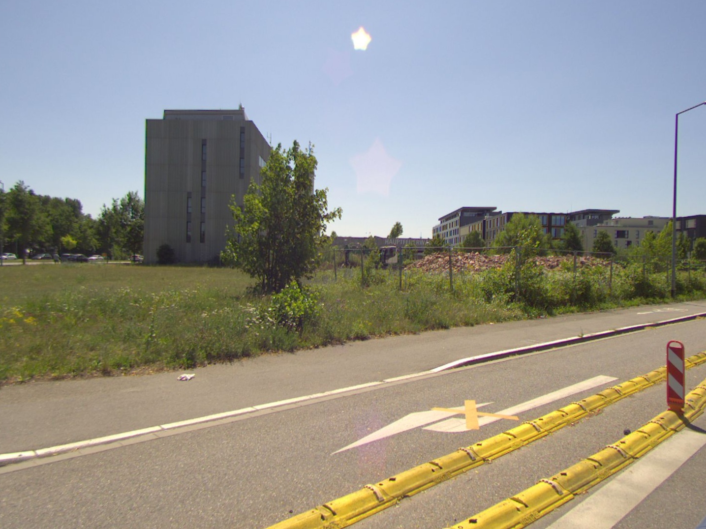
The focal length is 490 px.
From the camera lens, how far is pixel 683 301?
21954 mm

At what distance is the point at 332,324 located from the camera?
8.93m

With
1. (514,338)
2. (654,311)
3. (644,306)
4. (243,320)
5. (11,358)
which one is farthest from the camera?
(644,306)

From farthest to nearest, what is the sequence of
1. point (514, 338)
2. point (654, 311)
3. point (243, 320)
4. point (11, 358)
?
point (654, 311) → point (514, 338) → point (243, 320) → point (11, 358)

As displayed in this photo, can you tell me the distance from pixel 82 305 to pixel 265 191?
774 cm

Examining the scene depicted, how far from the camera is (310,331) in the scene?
8.65m

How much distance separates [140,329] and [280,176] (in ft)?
32.7

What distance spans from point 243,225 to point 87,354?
35.2 feet

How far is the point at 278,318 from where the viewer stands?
910 cm

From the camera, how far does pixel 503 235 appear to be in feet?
237

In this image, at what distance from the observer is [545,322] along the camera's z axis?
12.7m

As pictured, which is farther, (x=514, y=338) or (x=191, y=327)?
(x=514, y=338)

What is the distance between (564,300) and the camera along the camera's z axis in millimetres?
16510

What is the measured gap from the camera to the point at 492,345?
8.78m

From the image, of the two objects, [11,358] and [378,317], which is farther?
[378,317]

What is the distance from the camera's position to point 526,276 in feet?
49.3

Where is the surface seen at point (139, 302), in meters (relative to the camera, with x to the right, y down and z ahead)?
(-5.38, 0.91, 12.16)

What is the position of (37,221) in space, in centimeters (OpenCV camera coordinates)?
(-3948, -518, 5972)

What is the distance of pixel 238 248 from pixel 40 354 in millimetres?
9538

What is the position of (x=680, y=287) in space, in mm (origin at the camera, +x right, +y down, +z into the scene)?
(16036, 1085, 24516)

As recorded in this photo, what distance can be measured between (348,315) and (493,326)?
3.46 metres

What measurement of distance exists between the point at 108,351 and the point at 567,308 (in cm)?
1321

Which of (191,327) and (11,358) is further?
(191,327)
